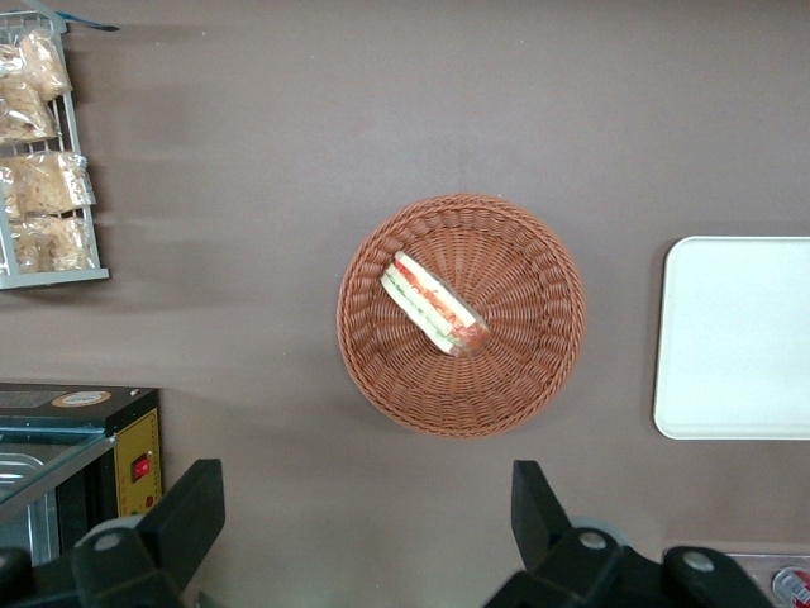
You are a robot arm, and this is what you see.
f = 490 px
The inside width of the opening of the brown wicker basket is 28 cm.
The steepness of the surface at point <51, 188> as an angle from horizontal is 6 deg.
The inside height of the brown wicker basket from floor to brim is 5 cm.
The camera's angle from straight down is 7 deg.
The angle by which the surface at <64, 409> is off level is 87 deg.
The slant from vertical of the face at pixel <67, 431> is 69 deg.
